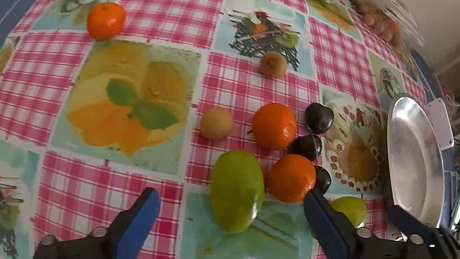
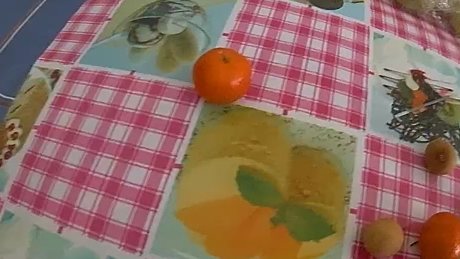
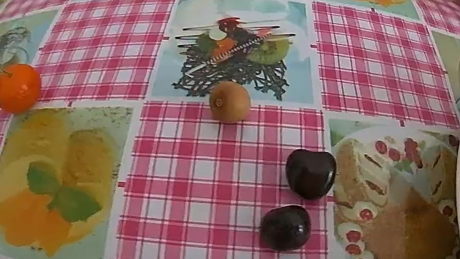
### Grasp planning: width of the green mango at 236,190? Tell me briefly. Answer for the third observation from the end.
The true width of the green mango at 236,190 is 0.036 m.

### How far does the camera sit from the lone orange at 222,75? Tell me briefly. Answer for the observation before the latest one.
The z-distance from the camera to the lone orange at 222,75 is 0.184 m.

